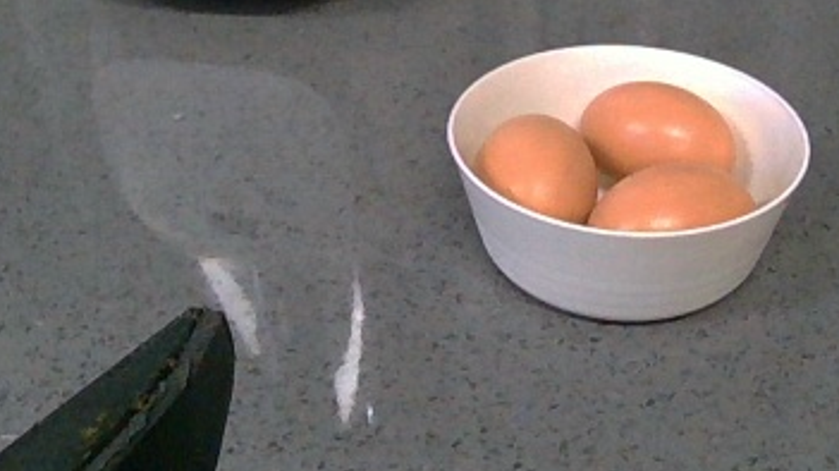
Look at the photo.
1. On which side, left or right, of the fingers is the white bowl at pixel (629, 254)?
right
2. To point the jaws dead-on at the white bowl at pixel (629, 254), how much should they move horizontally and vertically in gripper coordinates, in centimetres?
right 2.2, then down 10.0
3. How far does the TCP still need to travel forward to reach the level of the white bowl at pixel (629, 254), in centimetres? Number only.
14.2
